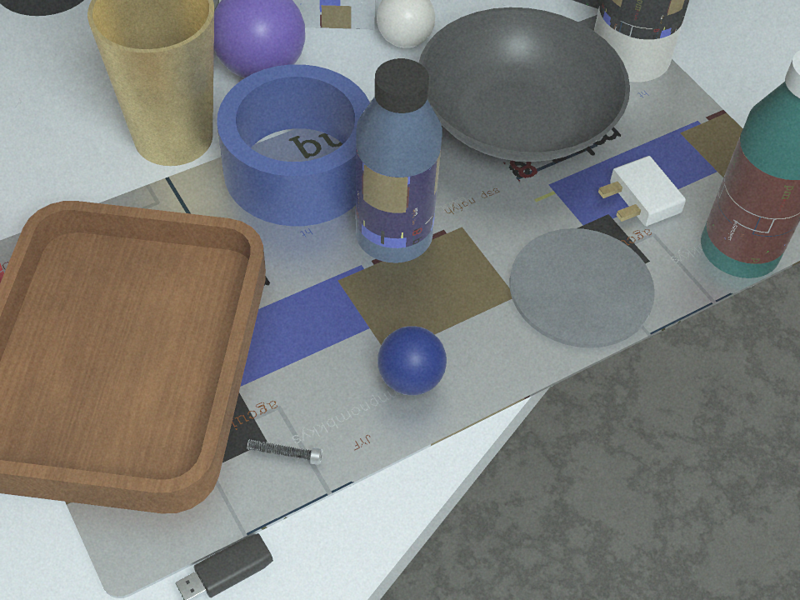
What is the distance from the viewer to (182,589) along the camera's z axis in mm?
589

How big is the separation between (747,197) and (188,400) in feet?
1.141

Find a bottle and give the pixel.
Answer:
(397, 164)

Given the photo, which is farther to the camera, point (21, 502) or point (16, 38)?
point (16, 38)

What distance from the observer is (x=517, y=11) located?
2.683 ft

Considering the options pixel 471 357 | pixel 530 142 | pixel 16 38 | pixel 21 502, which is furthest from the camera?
pixel 16 38

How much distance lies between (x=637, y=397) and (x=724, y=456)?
0.150 m

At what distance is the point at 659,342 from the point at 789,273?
0.893 ft

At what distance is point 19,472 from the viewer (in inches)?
23.72

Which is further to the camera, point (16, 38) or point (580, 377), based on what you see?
point (580, 377)

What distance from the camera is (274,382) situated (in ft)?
2.198

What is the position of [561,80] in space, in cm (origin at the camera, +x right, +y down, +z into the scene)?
(11.5, -15.7, 81.9)

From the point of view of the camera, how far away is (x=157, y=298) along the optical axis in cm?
69.9

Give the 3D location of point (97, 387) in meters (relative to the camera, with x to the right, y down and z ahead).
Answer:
(-0.175, 0.051, 0.660)

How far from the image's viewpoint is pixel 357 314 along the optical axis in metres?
0.701

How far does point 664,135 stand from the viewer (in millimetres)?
801

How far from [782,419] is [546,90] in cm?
106.0

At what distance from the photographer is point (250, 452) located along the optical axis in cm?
64.2
